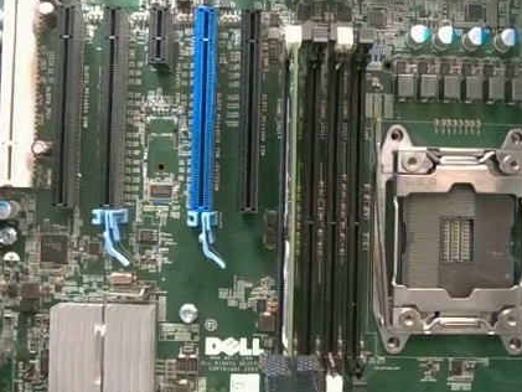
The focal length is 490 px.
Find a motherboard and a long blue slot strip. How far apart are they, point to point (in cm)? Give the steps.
Motherboard: at (315, 135), depth ≈ 22.2 cm
Long blue slot strip: at (202, 216), depth ≈ 20.9 cm
Offset across the image ≈ 6.1 cm
Depth offset = 22.2 − 20.9 = 1.3 cm
Distance = √(offset across the image² + depth offset²) = √(6.1² + 1.3²) = 6.2 cm
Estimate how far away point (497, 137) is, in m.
0.226
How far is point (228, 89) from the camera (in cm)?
22.5
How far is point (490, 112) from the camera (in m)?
0.226
